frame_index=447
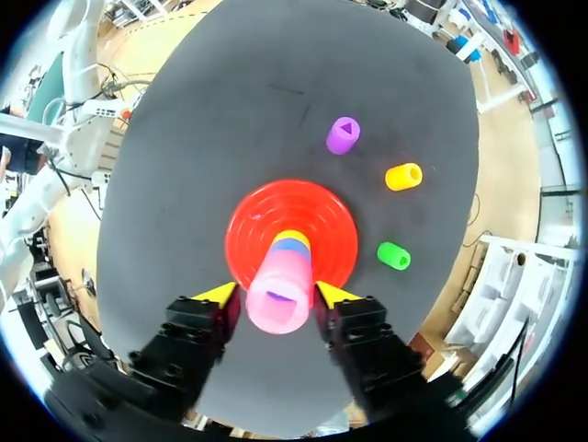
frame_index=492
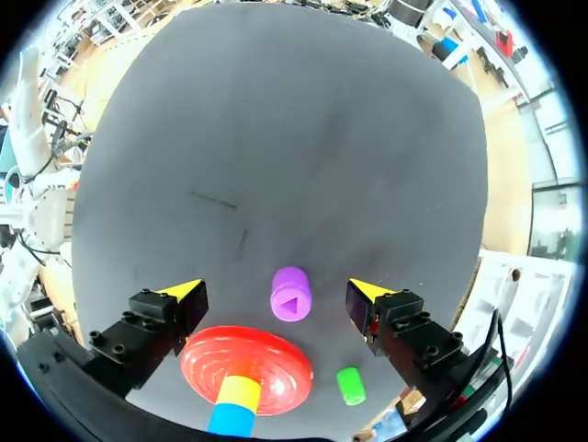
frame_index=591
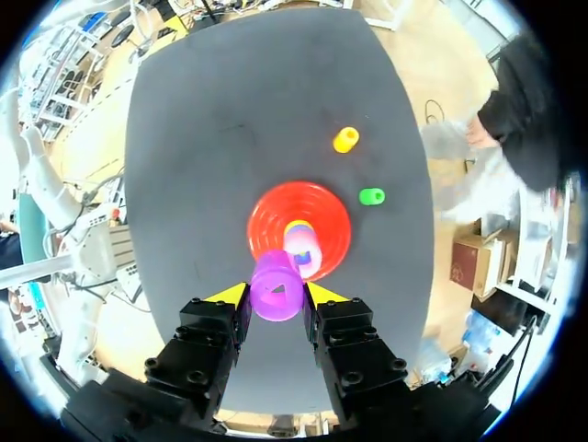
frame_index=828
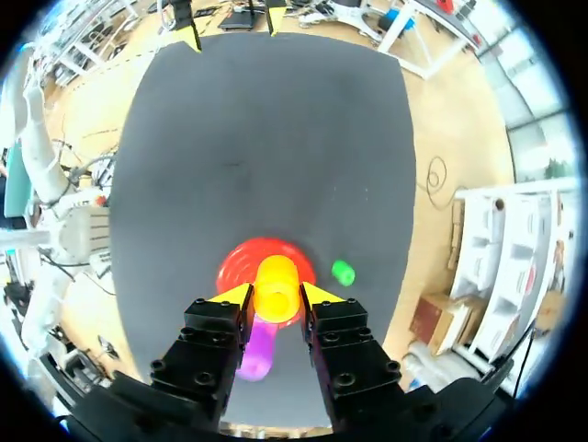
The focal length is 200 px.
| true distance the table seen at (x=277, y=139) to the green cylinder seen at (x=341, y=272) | 25.3 centimeters |
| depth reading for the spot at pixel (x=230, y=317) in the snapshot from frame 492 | 18.8 centimeters |
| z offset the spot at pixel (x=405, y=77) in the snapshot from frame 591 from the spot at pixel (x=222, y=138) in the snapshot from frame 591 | 57.2 centimeters |
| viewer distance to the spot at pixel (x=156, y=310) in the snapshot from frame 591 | 37.2 centimeters |
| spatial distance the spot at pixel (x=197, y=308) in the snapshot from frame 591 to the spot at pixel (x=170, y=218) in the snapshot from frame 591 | 33.4 centimeters |
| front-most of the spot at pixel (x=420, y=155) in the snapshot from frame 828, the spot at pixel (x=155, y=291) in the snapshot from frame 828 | the spot at pixel (x=155, y=291) in the snapshot from frame 828 |
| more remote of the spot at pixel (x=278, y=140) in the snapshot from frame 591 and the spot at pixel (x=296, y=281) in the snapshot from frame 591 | the spot at pixel (x=278, y=140) in the snapshot from frame 591 |
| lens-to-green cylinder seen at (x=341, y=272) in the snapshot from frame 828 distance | 29.9 centimeters |
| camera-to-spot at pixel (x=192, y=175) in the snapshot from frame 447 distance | 26.7 centimeters |
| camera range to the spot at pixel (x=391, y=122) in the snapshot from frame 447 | 23.1 centimeters |
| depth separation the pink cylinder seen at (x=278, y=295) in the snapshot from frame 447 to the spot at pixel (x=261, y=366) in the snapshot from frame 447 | 16.2 centimeters |
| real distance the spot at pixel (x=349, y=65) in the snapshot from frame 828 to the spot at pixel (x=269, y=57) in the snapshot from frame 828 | 17.3 centimeters |
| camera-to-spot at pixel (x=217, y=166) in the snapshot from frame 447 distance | 26.2 centimeters |
